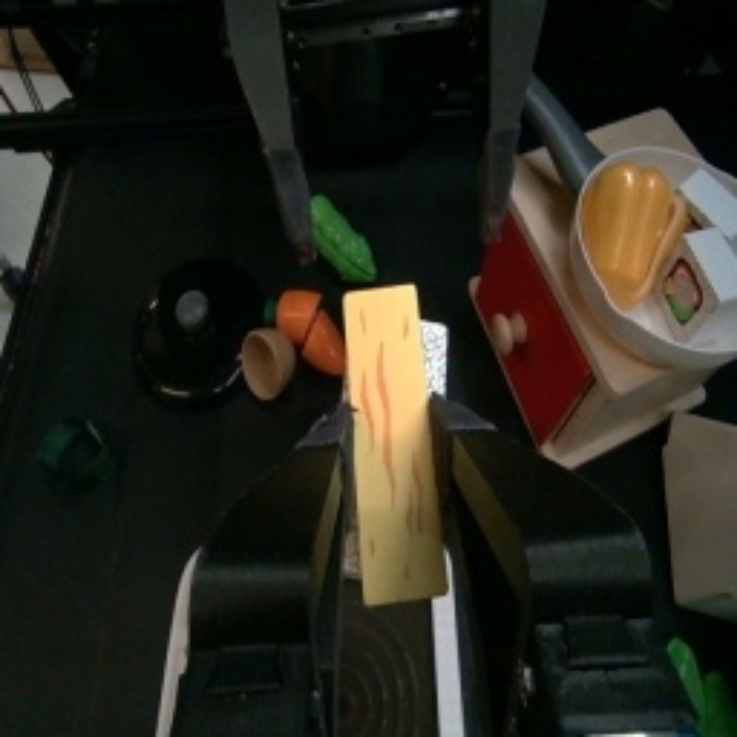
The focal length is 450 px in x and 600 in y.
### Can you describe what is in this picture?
A black gripper holds a flat yellow piece with orange streaks above a dark surface with toy food, a round black lid and a small wooden box with a red drawer front.

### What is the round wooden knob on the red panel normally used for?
It is used to pull the drawer open or push it closed.

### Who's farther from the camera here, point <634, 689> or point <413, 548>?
Point <413, 548>.

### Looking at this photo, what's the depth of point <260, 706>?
2.6 inches.

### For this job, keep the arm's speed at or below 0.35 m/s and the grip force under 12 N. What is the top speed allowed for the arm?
The arm may move at up to 0.35 m/s.

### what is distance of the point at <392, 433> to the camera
5.3 inches.

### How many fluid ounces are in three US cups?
Three US cups hold 24 US fluid ounces.

